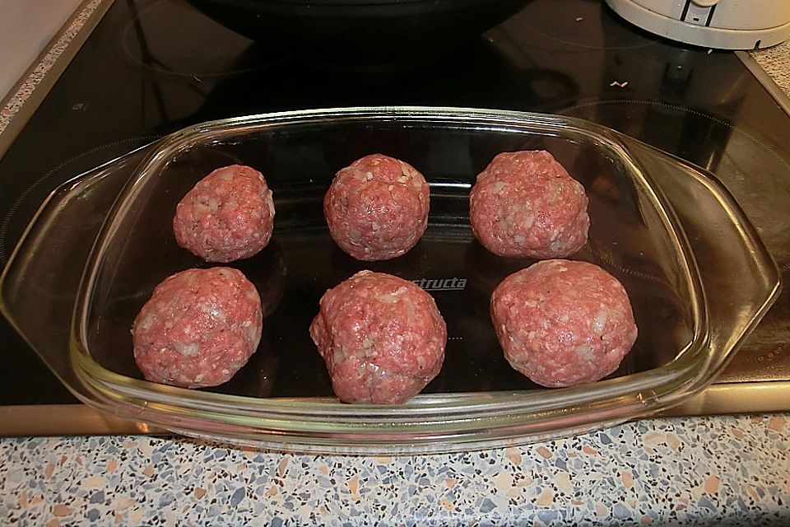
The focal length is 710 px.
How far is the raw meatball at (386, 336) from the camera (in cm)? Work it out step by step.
Edge pixels: (310, 335), (447, 335)
Actual size ~ 6.2 cm
Size in pixels = 447 - 310 = 137 px
Depth = focal length * actual size / size in pixels = 710 * 6.2 / 137 = 32.1 cm
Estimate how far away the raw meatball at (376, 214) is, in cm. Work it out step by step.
Edge pixels: (376, 153), (376, 260)
Actual size ~ 5.8 cm
Size in pixels = 260 - 153 = 107 px
Depth = focal length * actual size / size in pixels = 710 * 5.8 / 107 = 38.5 cm
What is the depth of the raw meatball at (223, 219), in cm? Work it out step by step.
Edge pixels: (173, 214), (275, 214)
Actual size ~ 5.4 cm
Size in pixels = 275 - 173 = 102 px
Depth = focal length * actual size / size in pixels = 710 * 5.4 / 102 = 37.6 cm
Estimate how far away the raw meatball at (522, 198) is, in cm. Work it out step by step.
Edge pixels: (468, 205), (588, 205)
Actual size ~ 6.4 cm
Size in pixels = 588 - 468 = 120 px
Depth = focal length * actual size / size in pixels = 710 * 6.4 / 120 = 37.9 cm
